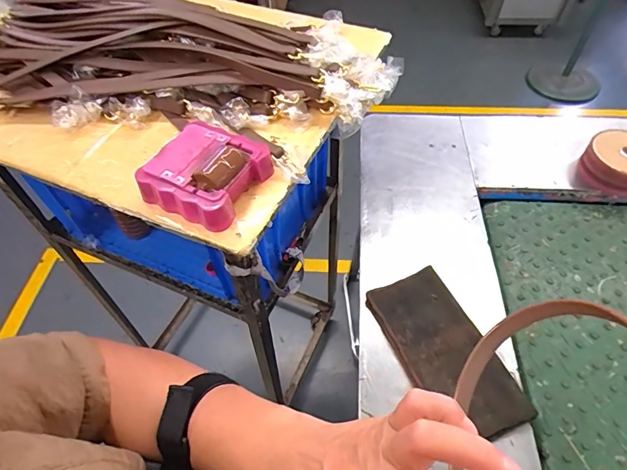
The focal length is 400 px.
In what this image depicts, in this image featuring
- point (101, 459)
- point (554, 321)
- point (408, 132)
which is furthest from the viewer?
point (408, 132)

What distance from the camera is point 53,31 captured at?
0.560 meters

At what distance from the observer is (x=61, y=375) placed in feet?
0.961

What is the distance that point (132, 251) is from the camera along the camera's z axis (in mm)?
828

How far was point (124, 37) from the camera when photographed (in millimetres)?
529

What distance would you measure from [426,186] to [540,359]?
0.334m

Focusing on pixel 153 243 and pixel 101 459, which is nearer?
pixel 101 459

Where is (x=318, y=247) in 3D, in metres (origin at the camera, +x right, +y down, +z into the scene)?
(0.018, 0.047, 1.509)

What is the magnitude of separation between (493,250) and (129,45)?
2.063 ft

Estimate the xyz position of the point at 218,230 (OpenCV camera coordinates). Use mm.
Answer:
(-98, -5, 415)

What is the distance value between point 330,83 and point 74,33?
36.4 cm

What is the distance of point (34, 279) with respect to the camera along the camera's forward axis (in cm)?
173.1

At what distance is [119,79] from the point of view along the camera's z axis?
523mm

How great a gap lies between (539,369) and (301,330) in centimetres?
100.6

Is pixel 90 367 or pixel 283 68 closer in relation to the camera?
pixel 90 367

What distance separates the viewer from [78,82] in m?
0.531

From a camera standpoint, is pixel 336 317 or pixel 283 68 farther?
pixel 336 317

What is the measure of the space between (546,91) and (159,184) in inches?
93.49

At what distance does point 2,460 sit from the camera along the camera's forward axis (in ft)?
0.672

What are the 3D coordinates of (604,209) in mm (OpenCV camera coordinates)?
(518, -45, 717)

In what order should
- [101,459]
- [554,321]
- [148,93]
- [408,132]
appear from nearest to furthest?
1. [101,459]
2. [148,93]
3. [554,321]
4. [408,132]

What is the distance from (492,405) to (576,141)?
602 millimetres

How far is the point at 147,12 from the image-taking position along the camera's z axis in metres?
0.536
